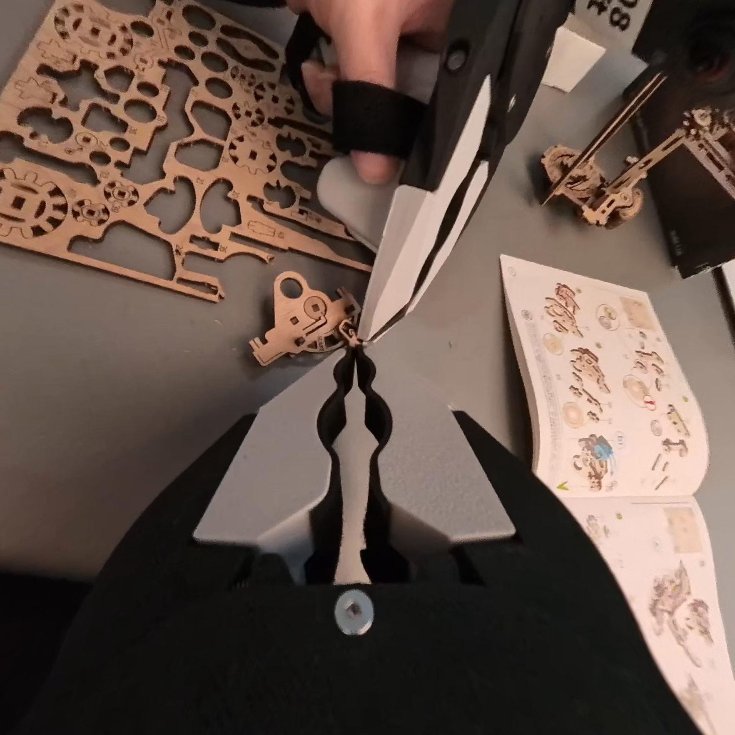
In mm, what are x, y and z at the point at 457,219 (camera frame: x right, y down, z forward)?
(42, -70, 163)

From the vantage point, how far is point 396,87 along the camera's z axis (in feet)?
0.46

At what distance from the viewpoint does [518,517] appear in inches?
2.66

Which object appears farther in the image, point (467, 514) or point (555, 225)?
point (555, 225)

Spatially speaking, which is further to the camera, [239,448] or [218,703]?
[239,448]

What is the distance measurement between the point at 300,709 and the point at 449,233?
16.9cm

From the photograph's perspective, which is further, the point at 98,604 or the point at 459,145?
the point at 459,145

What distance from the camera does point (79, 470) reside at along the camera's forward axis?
4.68 inches

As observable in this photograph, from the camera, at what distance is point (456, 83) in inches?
4.30

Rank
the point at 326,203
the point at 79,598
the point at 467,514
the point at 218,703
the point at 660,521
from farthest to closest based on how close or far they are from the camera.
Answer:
the point at 660,521, the point at 326,203, the point at 79,598, the point at 467,514, the point at 218,703

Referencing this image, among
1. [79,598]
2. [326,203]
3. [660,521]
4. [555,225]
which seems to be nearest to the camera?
[79,598]

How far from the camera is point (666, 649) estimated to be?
0.614 feet

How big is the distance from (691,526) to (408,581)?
20.1 centimetres

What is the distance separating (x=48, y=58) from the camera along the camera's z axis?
5.90 inches

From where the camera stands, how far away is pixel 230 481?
7.4 cm

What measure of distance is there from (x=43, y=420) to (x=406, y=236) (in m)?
0.15

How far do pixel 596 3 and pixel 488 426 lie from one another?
184 millimetres

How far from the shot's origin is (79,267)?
5.37 inches

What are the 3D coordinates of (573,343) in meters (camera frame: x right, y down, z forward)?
(0.129, -0.015, 0.215)

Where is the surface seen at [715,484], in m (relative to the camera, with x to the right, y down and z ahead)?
(0.245, 0.083, 0.241)

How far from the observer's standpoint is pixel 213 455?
8.1 cm

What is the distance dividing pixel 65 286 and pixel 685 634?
364 millimetres

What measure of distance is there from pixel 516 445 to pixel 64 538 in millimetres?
206
